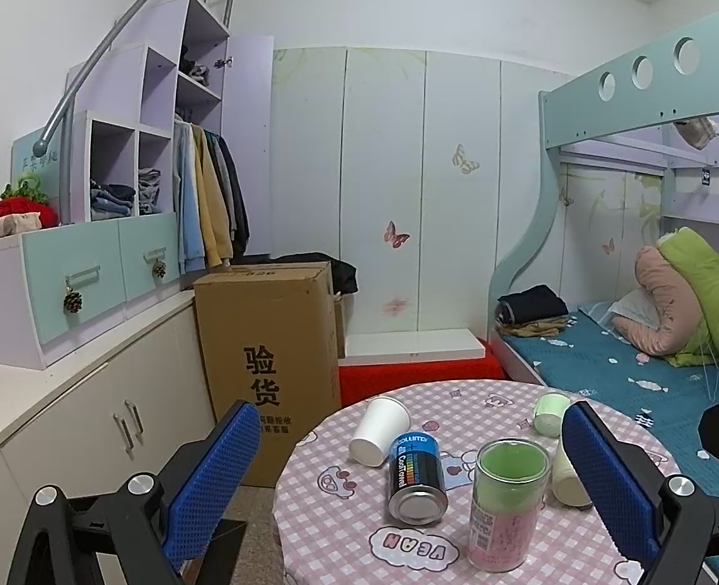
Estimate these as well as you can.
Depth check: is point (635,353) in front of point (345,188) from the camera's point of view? Yes
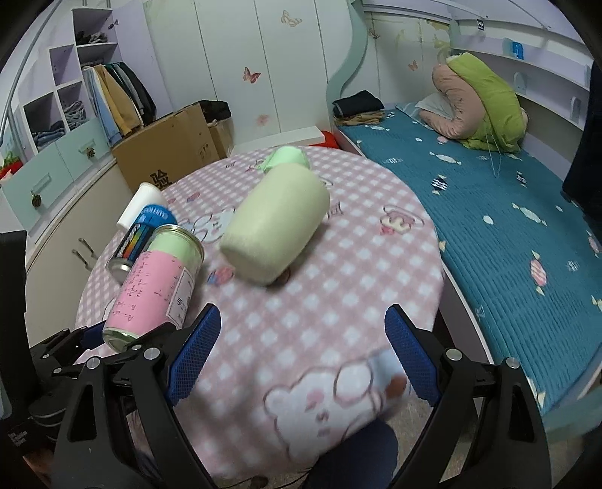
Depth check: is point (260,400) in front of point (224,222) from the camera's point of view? Yes
